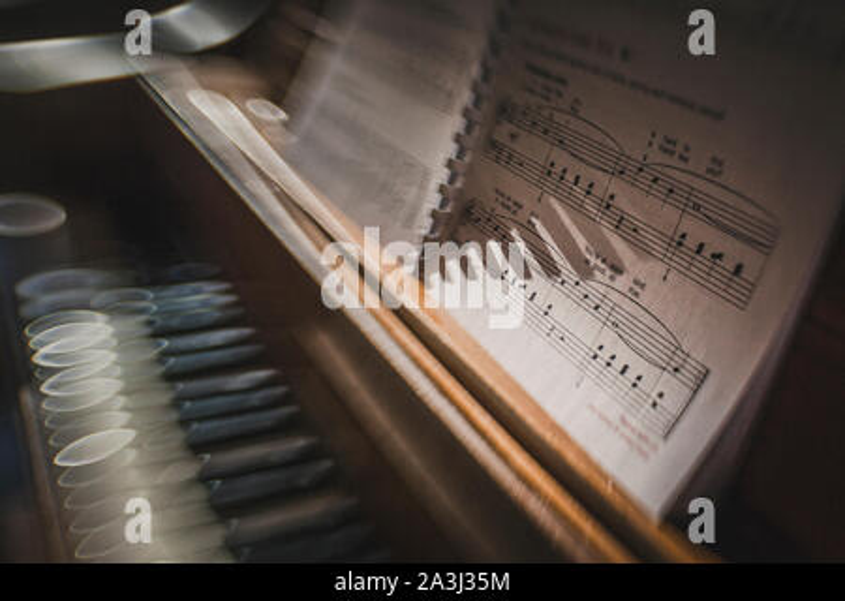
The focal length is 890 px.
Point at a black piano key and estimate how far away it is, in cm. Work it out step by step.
Position in the image: (291, 521)
Endpoints: (226, 538), (357, 504)
Size in pixels = √((357 − 226)² + (538 − 504)²) = 135 px
Physical size ≈ 8.5 cm
Distance = focal length × physical size / size in pixels = 890 × 8.5 / 135 = 56.0 cm
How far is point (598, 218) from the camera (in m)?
0.524
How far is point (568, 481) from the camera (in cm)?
49.3
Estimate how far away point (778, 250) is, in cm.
45.0
